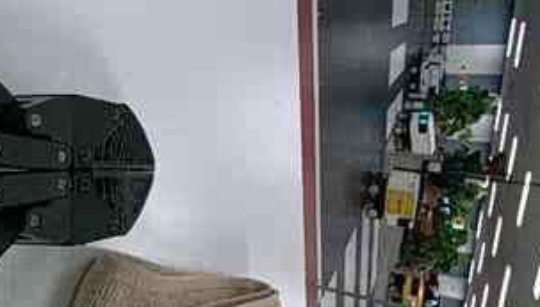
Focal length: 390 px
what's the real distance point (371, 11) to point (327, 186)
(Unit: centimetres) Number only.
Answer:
235
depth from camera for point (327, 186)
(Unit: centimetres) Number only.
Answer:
373
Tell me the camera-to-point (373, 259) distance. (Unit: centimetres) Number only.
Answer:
652
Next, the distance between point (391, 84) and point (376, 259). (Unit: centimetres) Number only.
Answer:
313
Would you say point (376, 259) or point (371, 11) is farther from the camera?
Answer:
point (376, 259)
